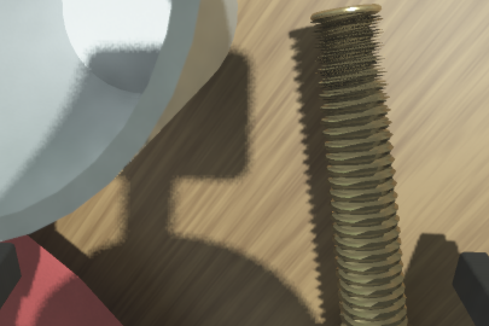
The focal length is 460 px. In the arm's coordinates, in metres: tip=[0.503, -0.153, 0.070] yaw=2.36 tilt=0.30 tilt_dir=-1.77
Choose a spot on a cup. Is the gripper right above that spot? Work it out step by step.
Cup: at (29, 28)
Going straight down, the gripper lands at: (254, 225)
Error right in the image ≈ -0.056 m
Error up in the image ≈ 0.053 m
Image right, in the arm's axes = (cos(yaw), sin(yaw)) = (cos(2.36), sin(2.36)) = (-0.710, 0.704)
Image up, in the arm's axes = (-sin(yaw), cos(yaw)) = (-0.704, -0.710)
Move = error right × image right + error up × image up = -0.056 × (-0.710, 0.704) + 0.053 × (-0.704, -0.710) = (0.002, -0.077) m
New position = tip + move = (0.503, -0.153) + (0.002, -0.077) = (0.505, -0.230) m
Distance to move = √(0.002² + (-0.077)²) = 0.077 m
Lined up (within 0.02 m)? 0.077 ≥ 0.02, so no
